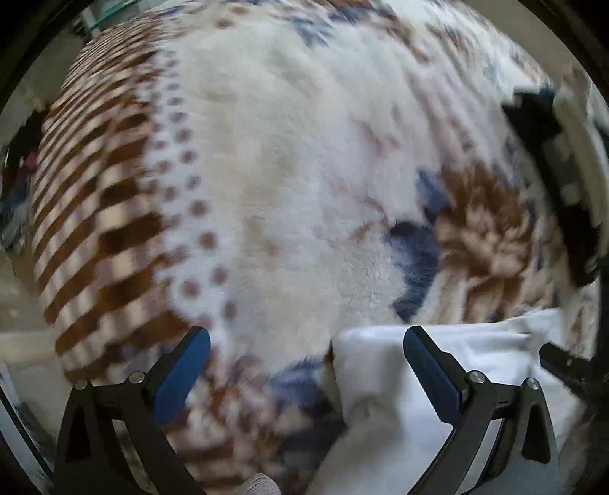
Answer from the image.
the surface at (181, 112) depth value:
13 cm
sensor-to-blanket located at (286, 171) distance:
14 cm
